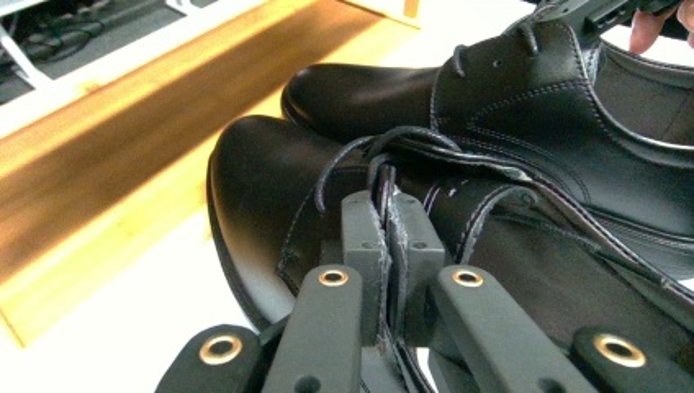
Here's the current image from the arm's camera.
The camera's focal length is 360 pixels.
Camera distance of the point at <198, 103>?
32.6 centimetres
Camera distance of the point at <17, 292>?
22.1 centimetres
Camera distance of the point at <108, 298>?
22.0 centimetres
